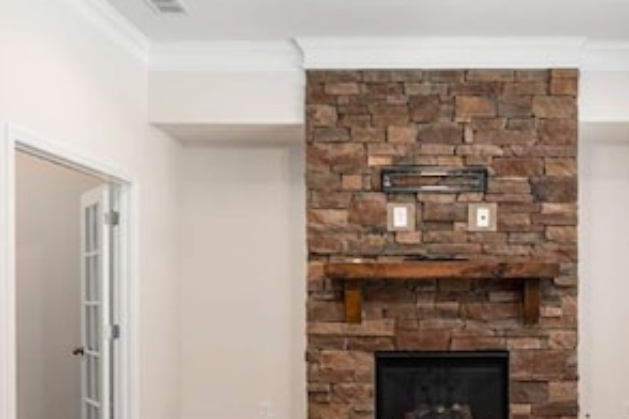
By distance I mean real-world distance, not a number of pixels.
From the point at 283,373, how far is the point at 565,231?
2327mm

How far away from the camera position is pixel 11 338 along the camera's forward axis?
10.2 feet

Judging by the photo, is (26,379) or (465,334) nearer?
(465,334)

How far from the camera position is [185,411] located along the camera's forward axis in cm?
489

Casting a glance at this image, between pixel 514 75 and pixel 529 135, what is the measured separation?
1.34ft

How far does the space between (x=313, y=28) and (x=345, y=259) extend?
1.45 metres

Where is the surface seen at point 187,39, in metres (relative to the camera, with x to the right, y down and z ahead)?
(-0.77, -1.07, 4.56)

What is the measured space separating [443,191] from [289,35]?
4.56 ft

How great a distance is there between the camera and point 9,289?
3.14 meters

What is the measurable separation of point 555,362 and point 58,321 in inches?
145

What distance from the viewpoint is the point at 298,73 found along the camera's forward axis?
178 inches

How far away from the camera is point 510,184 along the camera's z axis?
4108mm

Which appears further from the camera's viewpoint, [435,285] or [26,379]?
[26,379]

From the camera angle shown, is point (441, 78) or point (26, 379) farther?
point (26, 379)

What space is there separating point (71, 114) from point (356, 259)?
5.83 feet

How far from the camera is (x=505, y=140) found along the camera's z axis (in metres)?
4.15

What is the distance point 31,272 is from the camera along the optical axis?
17.2 ft

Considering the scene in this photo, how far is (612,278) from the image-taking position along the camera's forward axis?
4424 mm

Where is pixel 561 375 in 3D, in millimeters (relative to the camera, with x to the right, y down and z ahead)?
(1629, 1085, 3861)

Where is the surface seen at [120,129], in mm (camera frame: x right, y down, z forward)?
(-1130, -455, 4290)

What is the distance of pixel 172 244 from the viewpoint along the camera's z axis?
194 inches
